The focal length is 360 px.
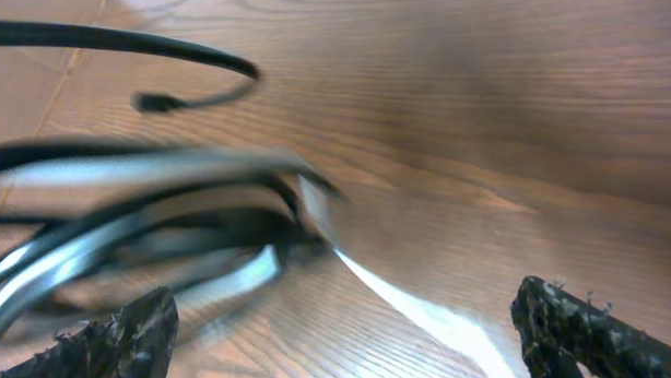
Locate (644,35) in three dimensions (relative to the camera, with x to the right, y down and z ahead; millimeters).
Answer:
(208, -103, 237)

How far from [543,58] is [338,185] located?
191mm

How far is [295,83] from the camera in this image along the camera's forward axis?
396 millimetres

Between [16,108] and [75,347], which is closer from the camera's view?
[75,347]

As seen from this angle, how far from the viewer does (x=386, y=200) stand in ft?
0.967

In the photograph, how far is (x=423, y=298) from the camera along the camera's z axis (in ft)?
0.838

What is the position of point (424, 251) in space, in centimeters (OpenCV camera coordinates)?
(6.7, 4.7, 26.6)

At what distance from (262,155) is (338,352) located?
213 mm

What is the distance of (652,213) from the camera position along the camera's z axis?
20.5 cm

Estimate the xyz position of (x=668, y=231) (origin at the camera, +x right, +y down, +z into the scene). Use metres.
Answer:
(0.190, 0.024, 0.200)

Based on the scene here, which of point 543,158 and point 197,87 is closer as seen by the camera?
point 543,158

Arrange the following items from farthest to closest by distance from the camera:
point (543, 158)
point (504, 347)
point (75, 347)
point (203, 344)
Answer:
point (203, 344), point (543, 158), point (504, 347), point (75, 347)

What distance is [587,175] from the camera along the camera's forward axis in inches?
8.97

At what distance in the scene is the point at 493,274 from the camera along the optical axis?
0.237 m

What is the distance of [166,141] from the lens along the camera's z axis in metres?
0.493

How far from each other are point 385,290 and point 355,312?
0.030 m

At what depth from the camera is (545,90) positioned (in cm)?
25.8

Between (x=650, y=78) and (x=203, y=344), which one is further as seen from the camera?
(x=203, y=344)

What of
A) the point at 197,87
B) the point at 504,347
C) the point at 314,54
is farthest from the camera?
the point at 197,87

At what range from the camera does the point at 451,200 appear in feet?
0.878

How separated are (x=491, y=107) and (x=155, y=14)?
63.8cm

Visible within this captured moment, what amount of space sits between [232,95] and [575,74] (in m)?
0.363

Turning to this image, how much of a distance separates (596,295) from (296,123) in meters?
0.289
